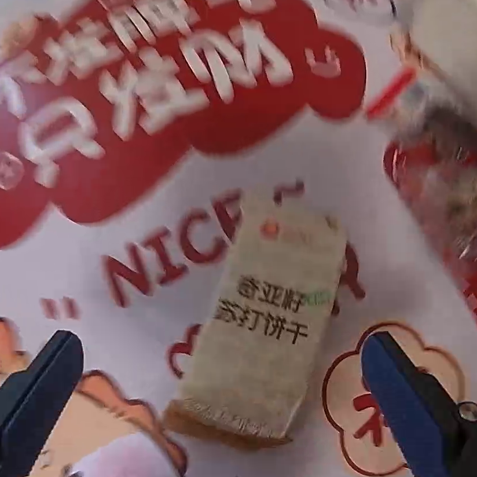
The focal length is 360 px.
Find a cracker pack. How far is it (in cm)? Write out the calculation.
Pixel: (261, 314)
Opposite edges: (215, 301), (322, 339)
Size in pixels = √((322 - 215)² + (339 - 301)²) = 114 px
True size ≈ 5.6 cm
Depth = focal length · true size / size in pixels = 360 · 5.6 / 114 = 17.7 cm
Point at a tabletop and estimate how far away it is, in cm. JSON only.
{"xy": [163, 169], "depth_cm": 21.7}
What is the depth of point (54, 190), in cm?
22.0
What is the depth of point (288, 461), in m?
0.15
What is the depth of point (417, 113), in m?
0.22
